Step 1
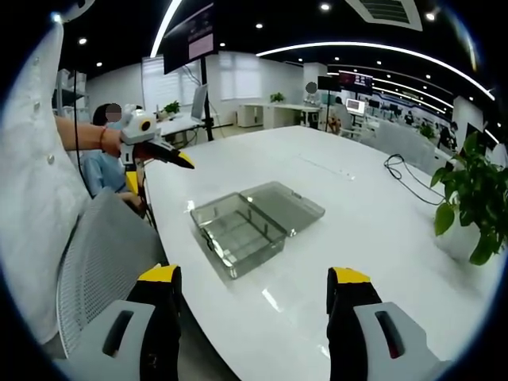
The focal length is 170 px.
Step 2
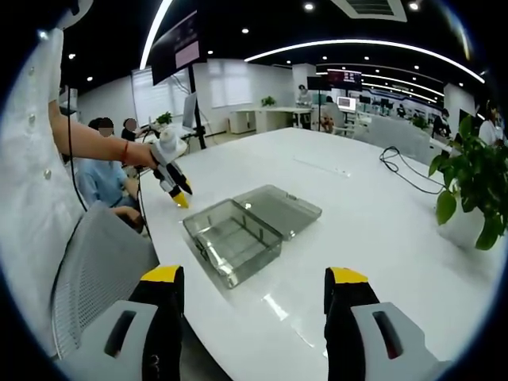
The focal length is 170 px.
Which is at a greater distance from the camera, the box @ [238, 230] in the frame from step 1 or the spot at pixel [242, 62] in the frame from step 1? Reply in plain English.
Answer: It's the spot at pixel [242, 62] in the frame from step 1.
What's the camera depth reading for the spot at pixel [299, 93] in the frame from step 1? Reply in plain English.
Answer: That's 5907 millimeters.
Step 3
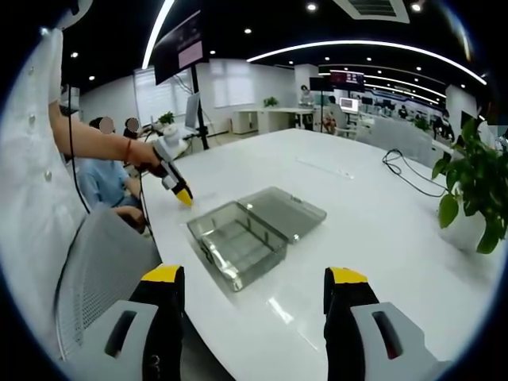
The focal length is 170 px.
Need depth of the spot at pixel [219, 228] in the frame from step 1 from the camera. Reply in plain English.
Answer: Looks like 340 millimeters.
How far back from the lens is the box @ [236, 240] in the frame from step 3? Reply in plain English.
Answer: I'd estimate 320 millimeters.
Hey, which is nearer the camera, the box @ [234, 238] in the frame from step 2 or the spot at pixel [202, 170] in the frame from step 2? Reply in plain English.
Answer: The box @ [234, 238] in the frame from step 2 is closer to the camera.
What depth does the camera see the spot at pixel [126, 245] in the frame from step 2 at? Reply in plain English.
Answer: Depth: 232 millimeters.
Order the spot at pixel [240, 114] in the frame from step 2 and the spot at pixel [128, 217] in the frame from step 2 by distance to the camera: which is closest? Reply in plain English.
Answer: The spot at pixel [128, 217] in the frame from step 2, I think.
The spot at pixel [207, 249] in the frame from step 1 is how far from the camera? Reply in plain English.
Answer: 295 millimeters, roughly.
